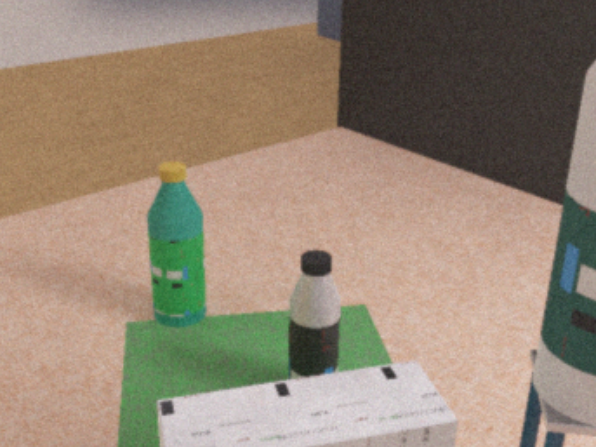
Query: Seen from the camera, which is farther off, the bottle at x=313, y=319 or pixel x=160, y=247?
[a] pixel x=160, y=247 [b] the bottle at x=313, y=319
Result: a
Query: For this image, is the camera closer to pixel x=285, y=185 or not, when compared with pixel x=424, y=270?
[a] No [b] Yes
Result: a
Query: Say how far pixel x=188, y=223 is from the bottle at x=313, y=319.
[a] 10.6 centimetres [b] 38.0 centimetres [c] 20.0 centimetres [d] 72.1 centimetres
Result: c
Query: pixel x=589, y=143 vs pixel x=536, y=256, which is further away
[a] pixel x=589, y=143 [b] pixel x=536, y=256
Result: b
Query: does pixel x=188, y=223 sit closer to the lens than pixel x=301, y=301 does
[a] No [b] Yes
Result: a
Query: Now find how far pixel x=424, y=270 is from pixel x=536, y=256.
[a] 24.9 centimetres [b] 53.3 centimetres [c] 36.4 centimetres [d] 17.0 centimetres
Result: d
Query: In three-dimensional space, how far apart are pixel x=285, y=185 and pixel x=301, y=301?
[a] 58.1 centimetres [b] 179.8 centimetres [c] 102.2 centimetres [d] 33.0 centimetres
Result: a
